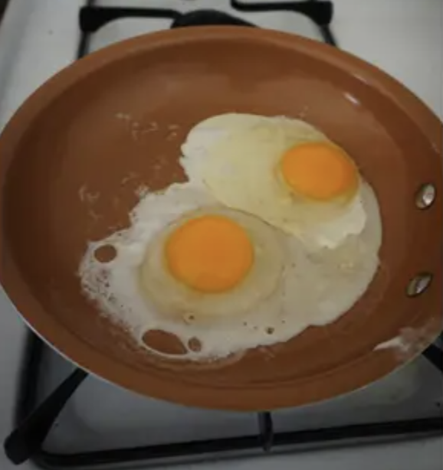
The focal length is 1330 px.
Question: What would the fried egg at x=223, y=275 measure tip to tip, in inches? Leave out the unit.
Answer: 5.5

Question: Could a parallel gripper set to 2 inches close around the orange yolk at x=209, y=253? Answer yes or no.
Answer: yes

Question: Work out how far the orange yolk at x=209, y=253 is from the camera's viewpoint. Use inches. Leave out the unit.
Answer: 24.3

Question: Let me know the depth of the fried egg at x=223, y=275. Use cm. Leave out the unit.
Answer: 61.5

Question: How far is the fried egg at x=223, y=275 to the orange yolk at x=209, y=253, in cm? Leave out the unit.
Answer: 1.3

